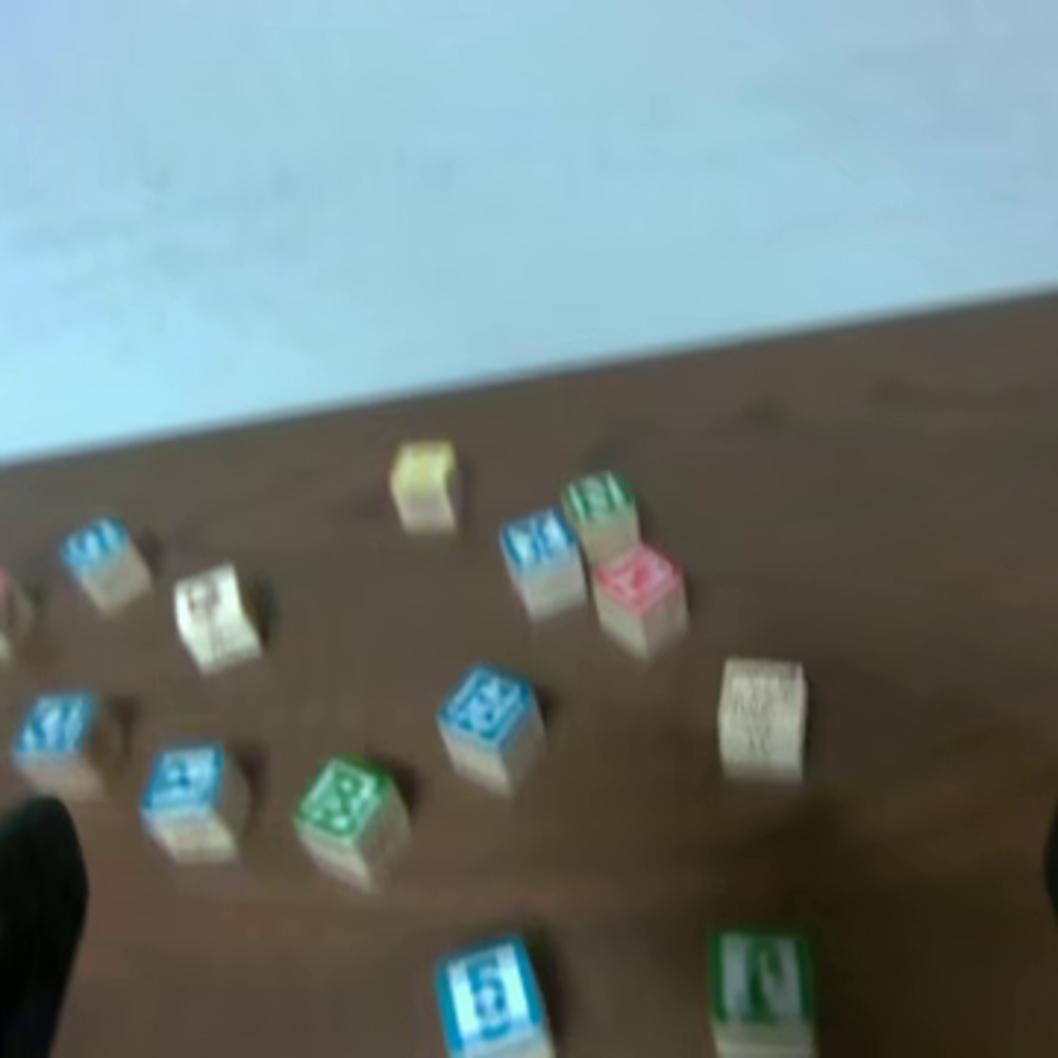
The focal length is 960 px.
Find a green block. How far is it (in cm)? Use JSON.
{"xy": [759, 959], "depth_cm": 29.5}
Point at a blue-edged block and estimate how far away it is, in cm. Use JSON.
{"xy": [489, 703], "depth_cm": 38.4}
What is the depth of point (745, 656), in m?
0.419
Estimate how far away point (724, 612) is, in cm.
43.9
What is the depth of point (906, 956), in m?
0.317
